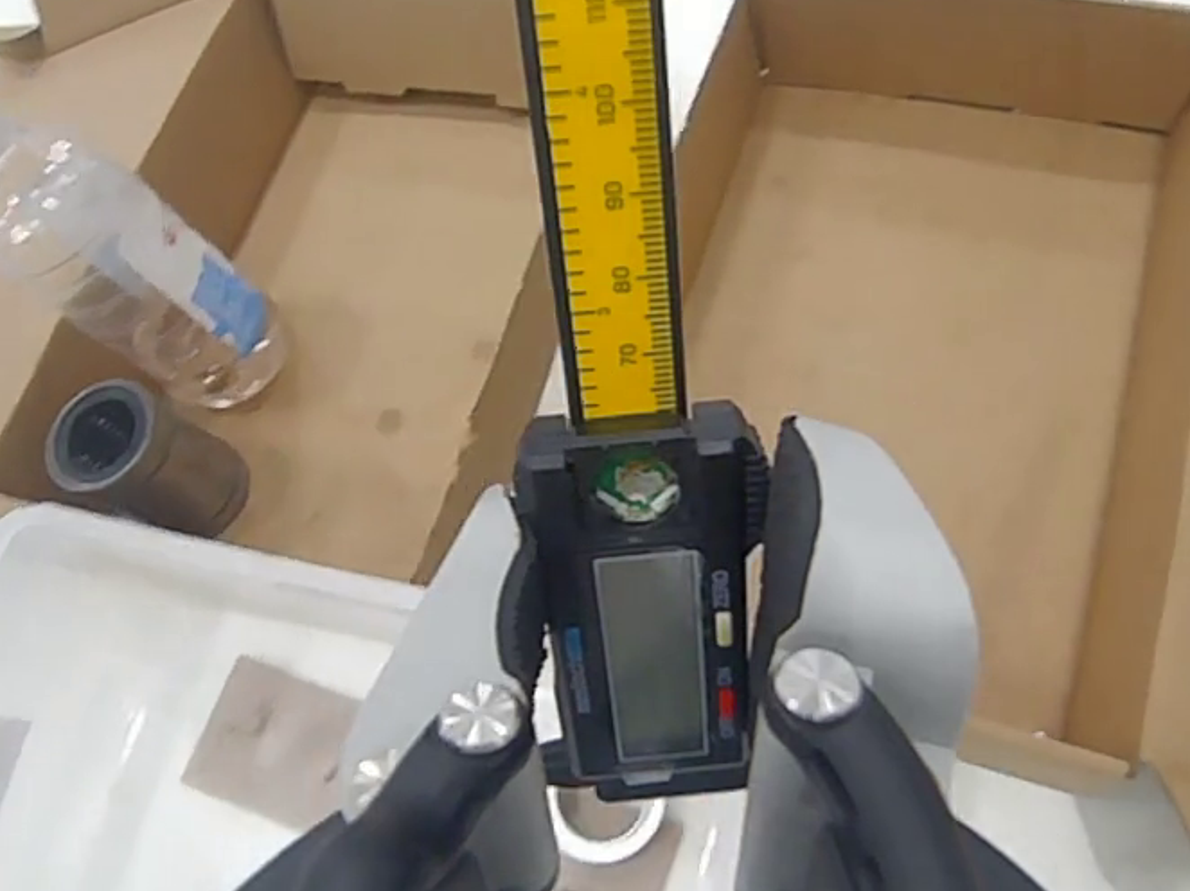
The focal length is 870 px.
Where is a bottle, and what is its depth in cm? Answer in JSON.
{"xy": [51, 214], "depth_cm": 31.0}
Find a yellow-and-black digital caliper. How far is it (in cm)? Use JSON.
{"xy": [642, 498], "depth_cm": 11.6}
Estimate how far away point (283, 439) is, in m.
0.424
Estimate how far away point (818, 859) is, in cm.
8.0
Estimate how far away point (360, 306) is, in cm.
44.4
